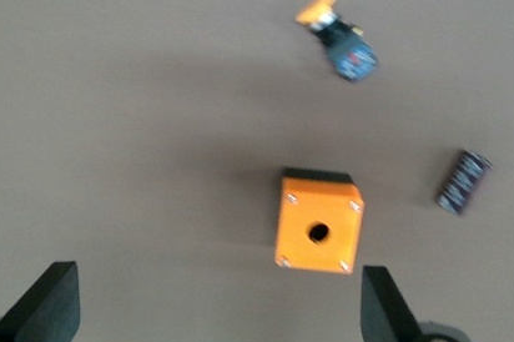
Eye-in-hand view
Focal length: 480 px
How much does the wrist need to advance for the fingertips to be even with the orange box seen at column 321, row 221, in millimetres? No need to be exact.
277
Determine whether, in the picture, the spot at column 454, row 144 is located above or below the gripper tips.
above
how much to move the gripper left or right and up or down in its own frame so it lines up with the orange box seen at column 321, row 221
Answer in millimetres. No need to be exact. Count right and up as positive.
74, -84
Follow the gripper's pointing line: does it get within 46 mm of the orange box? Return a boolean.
false
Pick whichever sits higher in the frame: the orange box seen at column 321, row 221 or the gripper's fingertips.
the orange box seen at column 321, row 221
